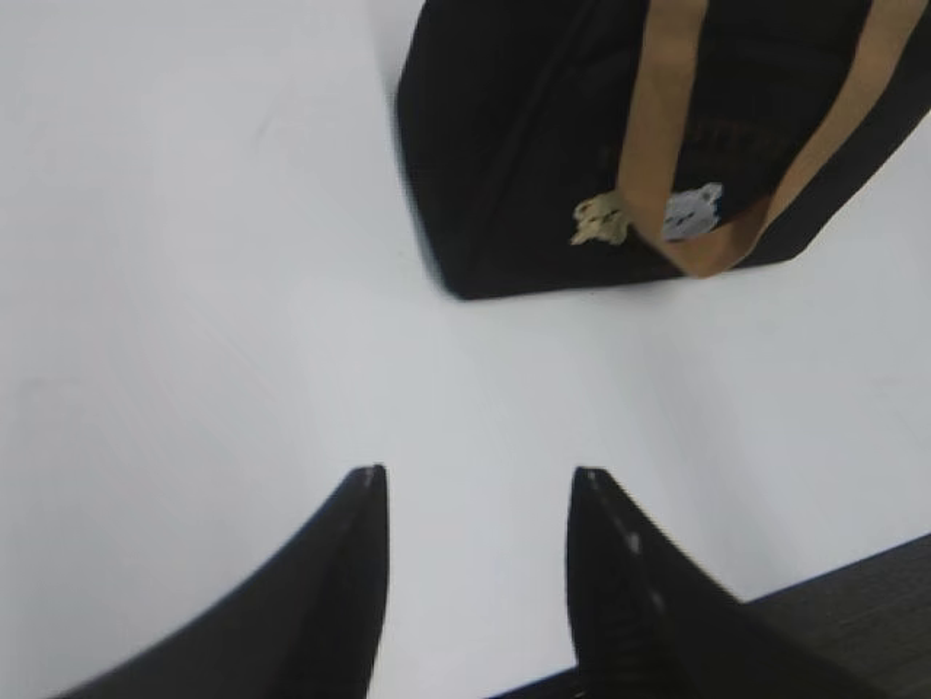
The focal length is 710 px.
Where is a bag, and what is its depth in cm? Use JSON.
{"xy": [495, 162], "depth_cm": 28.1}
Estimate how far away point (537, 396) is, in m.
0.337
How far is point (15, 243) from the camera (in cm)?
32.9
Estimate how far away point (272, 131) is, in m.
0.380
